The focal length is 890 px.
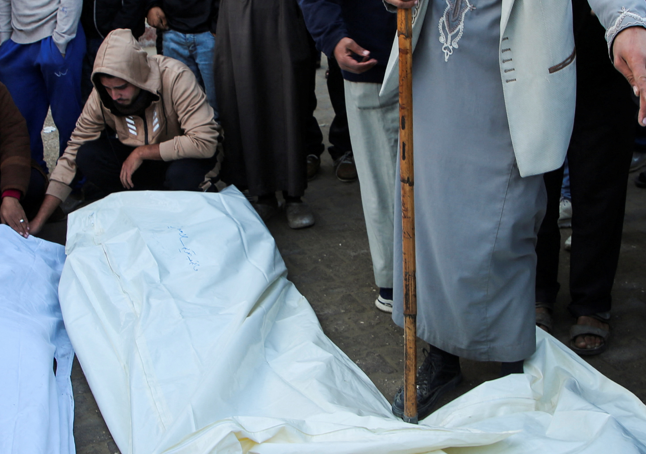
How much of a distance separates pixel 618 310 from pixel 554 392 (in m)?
1.09

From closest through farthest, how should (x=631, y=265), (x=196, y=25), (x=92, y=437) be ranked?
(x=92, y=437) < (x=631, y=265) < (x=196, y=25)

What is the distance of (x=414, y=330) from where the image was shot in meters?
2.90

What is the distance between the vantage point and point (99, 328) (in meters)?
3.51

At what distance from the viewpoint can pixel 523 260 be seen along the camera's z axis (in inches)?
112

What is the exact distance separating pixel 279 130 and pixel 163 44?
103cm

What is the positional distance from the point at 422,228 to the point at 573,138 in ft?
2.75

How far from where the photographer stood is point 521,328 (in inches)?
115

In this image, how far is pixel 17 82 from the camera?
524 centimetres

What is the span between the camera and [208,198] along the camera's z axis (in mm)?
4286

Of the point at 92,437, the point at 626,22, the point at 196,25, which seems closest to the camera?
the point at 626,22

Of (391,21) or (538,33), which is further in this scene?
(391,21)

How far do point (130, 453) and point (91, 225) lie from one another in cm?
150

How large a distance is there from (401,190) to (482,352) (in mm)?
603

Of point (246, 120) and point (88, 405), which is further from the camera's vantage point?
point (246, 120)

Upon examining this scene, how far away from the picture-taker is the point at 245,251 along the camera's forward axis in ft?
13.2

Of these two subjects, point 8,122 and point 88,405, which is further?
point 8,122

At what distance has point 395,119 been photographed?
11.7 ft

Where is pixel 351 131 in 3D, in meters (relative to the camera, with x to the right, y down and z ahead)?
(0.12, -0.40, 3.72)

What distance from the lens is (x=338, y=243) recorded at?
15.2 ft

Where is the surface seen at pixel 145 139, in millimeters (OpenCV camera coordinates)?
(-923, -462, 4740)

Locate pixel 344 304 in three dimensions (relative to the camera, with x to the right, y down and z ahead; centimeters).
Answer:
(10, 34, 395)

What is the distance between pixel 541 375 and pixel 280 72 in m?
2.43
